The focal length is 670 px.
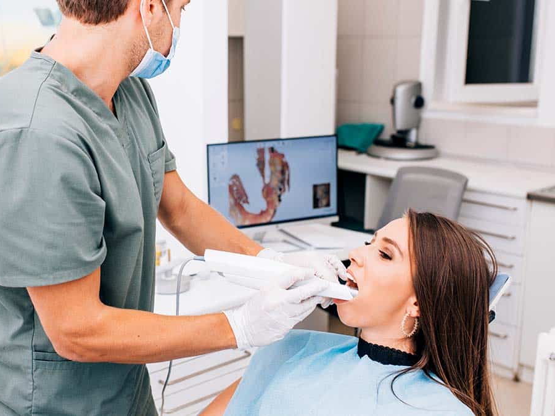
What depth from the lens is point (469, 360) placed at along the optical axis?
4.23ft

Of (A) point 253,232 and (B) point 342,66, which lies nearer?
(A) point 253,232

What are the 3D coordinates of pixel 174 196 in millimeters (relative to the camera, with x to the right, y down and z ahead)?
(-230, -26, 1478)

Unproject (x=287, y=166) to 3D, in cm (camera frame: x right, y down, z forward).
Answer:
(4, -16, 249)

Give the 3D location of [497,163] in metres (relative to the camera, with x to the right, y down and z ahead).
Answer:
(1.11, -0.22, 3.39)

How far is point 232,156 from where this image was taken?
2.33 metres

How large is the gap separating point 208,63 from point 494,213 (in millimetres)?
1398

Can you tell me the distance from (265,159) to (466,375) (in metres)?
1.30

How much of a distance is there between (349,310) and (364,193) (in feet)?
8.21

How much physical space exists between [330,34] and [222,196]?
3.80ft

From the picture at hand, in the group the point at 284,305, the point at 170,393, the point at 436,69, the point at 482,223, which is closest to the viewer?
the point at 284,305

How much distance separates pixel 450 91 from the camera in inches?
133

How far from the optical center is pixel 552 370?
1696 mm

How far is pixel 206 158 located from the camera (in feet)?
7.41

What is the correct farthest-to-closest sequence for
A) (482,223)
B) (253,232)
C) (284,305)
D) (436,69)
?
(436,69) → (482,223) → (253,232) → (284,305)

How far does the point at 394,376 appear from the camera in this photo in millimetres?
1300

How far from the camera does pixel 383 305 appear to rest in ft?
4.41

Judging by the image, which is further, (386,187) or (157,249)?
(386,187)

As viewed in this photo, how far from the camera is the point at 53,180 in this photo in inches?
38.1

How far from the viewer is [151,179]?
1288 mm

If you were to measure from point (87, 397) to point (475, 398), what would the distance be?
0.74 m

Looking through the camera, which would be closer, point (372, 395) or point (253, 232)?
point (372, 395)

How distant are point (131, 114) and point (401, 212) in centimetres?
183
